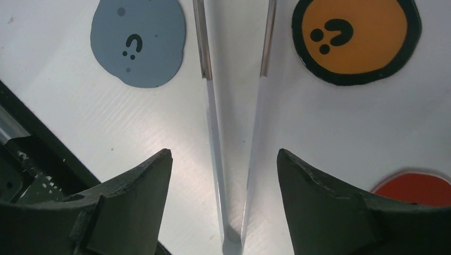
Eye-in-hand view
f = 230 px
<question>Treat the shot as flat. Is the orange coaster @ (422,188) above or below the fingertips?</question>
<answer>below</answer>
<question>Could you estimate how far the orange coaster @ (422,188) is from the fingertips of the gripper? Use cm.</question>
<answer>approximately 15.9cm</answer>
